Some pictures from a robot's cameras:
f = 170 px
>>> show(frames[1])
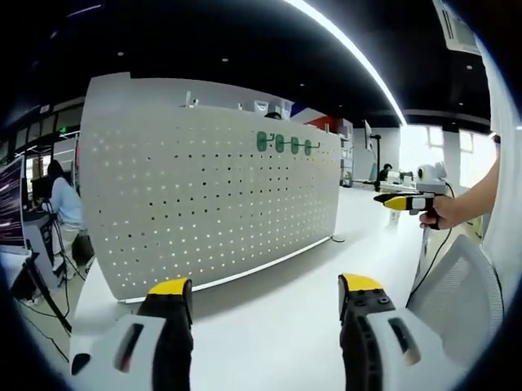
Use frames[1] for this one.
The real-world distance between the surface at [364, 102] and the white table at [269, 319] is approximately 494.8 centimeters.
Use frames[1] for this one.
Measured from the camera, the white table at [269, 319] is 26.1 centimeters away.
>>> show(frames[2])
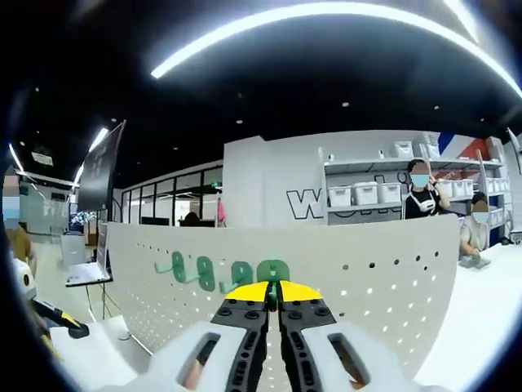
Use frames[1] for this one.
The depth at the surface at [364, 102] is 343.6 centimeters.
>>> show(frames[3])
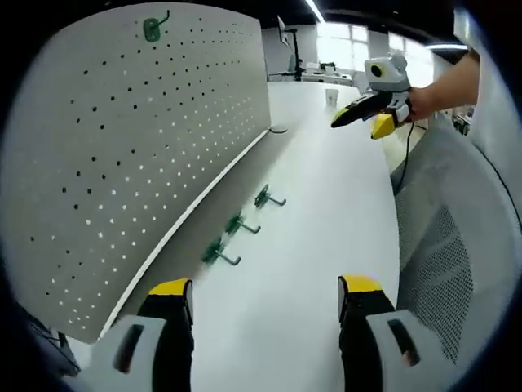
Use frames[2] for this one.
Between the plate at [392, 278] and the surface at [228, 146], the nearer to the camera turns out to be the plate at [392, 278].
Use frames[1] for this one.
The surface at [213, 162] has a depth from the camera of 30.9 centimeters.
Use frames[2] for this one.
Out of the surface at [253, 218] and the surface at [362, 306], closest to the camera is the surface at [362, 306].
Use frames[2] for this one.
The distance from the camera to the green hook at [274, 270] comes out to 12.2 centimeters.
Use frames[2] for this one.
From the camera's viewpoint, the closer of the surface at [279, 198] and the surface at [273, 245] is the surface at [273, 245].
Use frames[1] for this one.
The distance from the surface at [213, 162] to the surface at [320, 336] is 36.8 centimeters.
